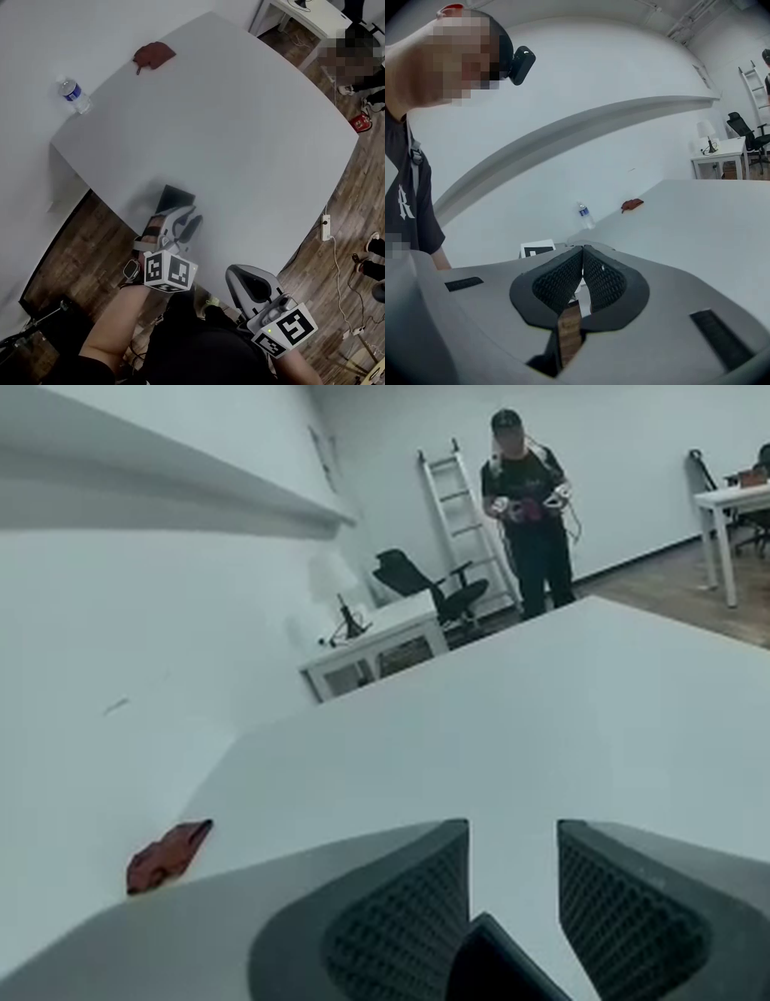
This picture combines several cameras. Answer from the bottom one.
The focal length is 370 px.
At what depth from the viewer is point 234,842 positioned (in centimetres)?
55.3

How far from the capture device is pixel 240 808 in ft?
2.115

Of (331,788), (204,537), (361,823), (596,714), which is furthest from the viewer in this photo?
(204,537)

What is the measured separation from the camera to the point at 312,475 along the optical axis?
233.2 centimetres

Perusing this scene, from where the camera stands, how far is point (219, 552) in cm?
120.4

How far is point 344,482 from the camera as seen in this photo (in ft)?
12.352

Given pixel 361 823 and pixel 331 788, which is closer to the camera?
pixel 361 823

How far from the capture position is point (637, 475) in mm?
3340

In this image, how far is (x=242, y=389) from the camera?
130.4 centimetres

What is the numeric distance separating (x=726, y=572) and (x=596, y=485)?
98.42 inches

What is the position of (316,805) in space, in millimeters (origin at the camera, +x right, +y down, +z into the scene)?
(-100, 160, 552)

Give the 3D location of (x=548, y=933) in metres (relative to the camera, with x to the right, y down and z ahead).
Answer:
(0.104, 0.178, 0.233)

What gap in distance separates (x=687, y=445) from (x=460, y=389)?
10.026 ft

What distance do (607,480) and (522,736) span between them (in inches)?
180.05

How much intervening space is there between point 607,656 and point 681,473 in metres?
5.059

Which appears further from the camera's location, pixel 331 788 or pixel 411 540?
pixel 411 540

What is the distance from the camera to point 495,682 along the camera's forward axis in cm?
63.6

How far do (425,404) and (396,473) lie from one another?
2.796 feet

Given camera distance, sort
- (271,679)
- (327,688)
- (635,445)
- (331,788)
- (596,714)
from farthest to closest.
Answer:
(635,445) → (327,688) → (271,679) → (331,788) → (596,714)

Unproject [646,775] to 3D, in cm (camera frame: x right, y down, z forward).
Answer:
(24.0, 8.8, 29.5)

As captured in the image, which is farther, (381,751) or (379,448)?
(379,448)

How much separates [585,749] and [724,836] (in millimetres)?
187

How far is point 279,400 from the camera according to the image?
1943 millimetres
